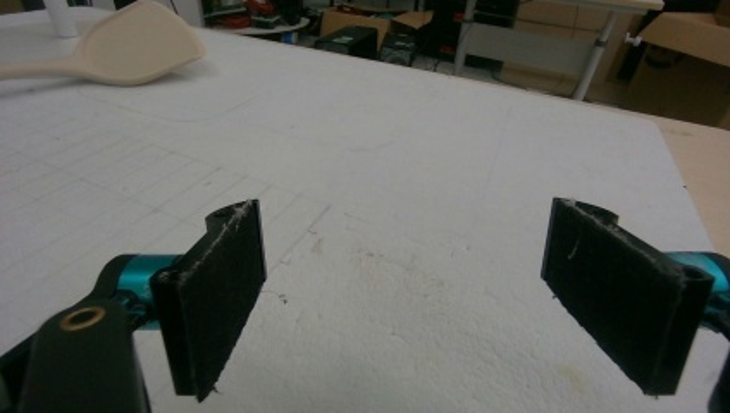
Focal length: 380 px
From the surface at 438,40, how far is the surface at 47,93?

255.8 cm

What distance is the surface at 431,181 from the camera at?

23.4 cm

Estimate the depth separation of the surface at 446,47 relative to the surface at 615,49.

47.4 cm

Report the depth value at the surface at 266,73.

37.9 cm

